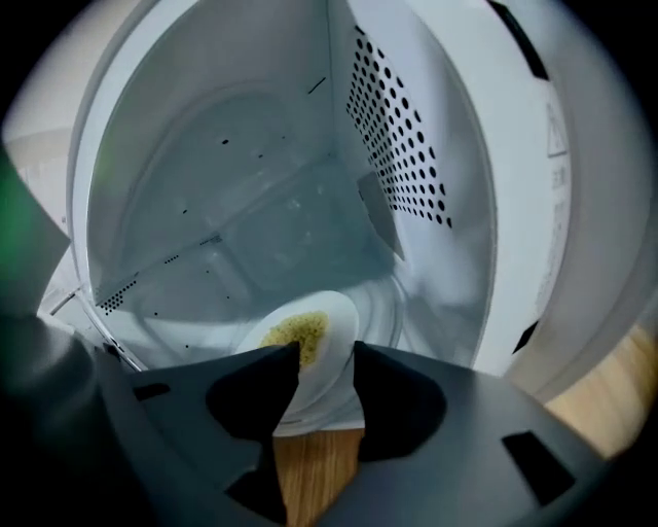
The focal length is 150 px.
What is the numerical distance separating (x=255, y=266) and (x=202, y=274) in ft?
0.370

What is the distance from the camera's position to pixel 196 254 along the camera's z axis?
9.16 inches

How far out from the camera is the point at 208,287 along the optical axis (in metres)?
0.249

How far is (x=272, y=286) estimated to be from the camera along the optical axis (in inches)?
13.36

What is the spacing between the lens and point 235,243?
304mm

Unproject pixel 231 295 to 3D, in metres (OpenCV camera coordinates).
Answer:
(-0.197, 0.060, 0.287)

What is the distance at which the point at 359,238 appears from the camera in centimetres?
28.0

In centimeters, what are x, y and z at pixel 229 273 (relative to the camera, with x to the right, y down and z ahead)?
(-20.7, 1.4, 29.6)

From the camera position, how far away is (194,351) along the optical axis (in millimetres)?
179

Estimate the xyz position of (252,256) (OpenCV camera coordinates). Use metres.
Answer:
(-0.164, -0.022, 0.319)

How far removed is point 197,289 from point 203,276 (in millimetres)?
28

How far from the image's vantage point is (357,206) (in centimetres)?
24.9

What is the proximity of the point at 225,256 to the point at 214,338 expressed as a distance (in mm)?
164

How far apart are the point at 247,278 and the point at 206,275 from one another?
91 millimetres

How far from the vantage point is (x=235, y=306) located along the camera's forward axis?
28.3 cm

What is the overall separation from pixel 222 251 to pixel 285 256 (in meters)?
0.135

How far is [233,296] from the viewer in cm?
29.0
